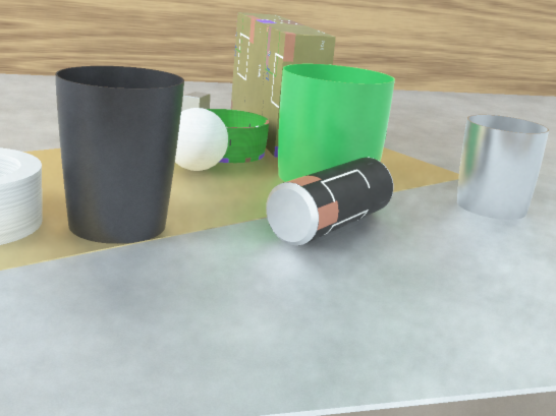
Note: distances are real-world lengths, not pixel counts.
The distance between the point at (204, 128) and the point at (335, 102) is 0.137 metres.
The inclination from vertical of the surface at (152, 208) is 6 deg.
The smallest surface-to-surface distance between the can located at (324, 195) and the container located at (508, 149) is 0.090 metres.
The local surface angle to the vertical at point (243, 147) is 4 deg.
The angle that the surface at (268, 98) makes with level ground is 90 deg.
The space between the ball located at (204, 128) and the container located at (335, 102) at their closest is 0.054 metres.
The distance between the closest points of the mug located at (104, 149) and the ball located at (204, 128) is 0.081 metres.
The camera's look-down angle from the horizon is 20 deg.
